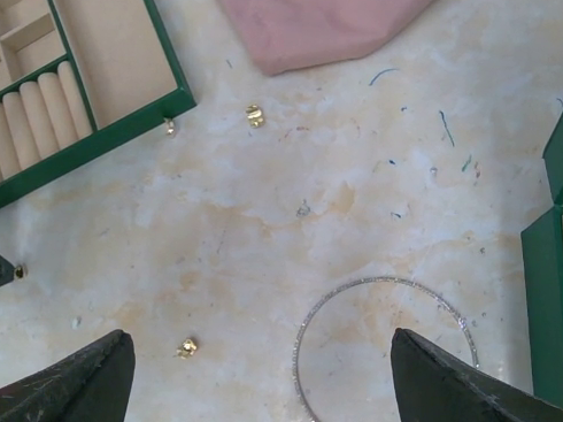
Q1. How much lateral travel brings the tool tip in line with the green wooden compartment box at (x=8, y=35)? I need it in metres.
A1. 0.191 m to the left

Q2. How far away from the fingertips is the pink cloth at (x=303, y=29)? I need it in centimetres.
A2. approx. 24.5 cm

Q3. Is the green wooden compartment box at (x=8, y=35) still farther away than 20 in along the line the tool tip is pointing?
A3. nope

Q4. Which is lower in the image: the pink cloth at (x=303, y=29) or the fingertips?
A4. the fingertips

